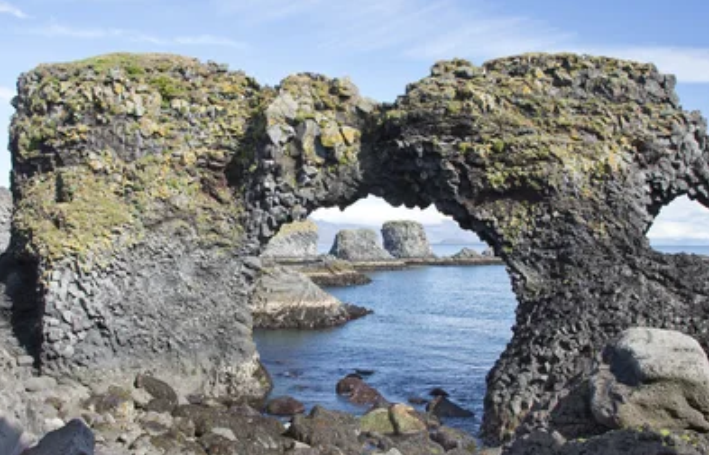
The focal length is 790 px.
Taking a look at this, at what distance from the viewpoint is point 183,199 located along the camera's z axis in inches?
886

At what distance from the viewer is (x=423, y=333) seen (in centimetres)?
4424

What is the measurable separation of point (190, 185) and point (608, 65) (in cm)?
1199

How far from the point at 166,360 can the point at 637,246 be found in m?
13.0

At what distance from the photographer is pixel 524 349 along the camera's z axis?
64.4ft

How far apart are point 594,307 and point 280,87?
34.4ft

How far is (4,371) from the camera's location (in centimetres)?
1665

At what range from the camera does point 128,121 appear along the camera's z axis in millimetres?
22136

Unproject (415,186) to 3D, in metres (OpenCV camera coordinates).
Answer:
(1.75, -1.17, 22.77)

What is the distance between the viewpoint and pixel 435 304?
63358mm

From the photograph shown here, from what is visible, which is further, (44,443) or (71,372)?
(71,372)

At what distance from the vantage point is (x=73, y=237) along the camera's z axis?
21.3 meters

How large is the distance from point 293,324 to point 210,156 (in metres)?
25.0

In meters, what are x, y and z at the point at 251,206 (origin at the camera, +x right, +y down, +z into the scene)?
(-2.97, -0.60, 22.68)

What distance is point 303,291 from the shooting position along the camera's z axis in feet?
159

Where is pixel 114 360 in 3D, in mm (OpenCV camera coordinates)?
(-6626, 3657, 21618)

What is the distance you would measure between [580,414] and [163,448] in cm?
981

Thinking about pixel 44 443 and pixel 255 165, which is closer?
pixel 44 443

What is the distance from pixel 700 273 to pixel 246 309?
1223cm

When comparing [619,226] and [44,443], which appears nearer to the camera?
[44,443]

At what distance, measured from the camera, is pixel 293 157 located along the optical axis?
72.3 feet
